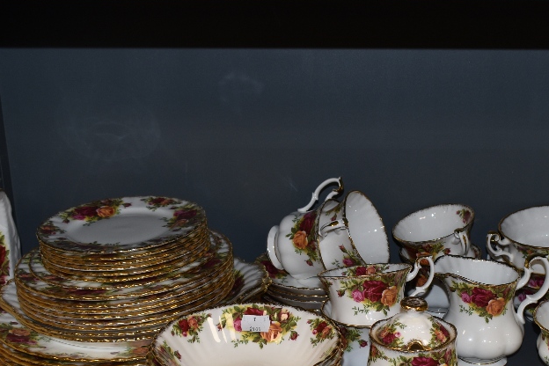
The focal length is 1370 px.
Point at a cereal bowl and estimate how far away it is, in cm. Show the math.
Location: (247, 347)
Edge pixels: (154, 353), (342, 342)
Apparent size = √((342 − 154)² + (353 − 342)²) = 188 px
Actual size ≈ 16.8 cm
Depth = focal length × actual size ÷ apparent size = 1370 × 16.8 ÷ 188 = 122.4 cm
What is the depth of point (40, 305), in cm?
123.0
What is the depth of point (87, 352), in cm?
122.6
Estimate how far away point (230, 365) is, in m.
1.214
